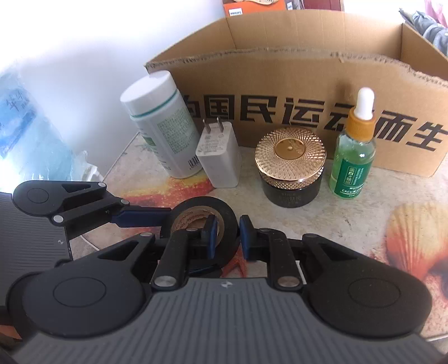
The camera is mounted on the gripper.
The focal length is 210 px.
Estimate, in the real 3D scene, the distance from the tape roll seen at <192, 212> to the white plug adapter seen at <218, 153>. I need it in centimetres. Looks like 5.2 cm.
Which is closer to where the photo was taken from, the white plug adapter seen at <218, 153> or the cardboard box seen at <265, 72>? It looks like the cardboard box is nearer.
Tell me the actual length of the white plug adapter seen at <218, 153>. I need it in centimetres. I make the white plug adapter seen at <218, 153> about 6.3 cm.
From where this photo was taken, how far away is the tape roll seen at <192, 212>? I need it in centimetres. Roughly 15.4 cm from the viewpoint.
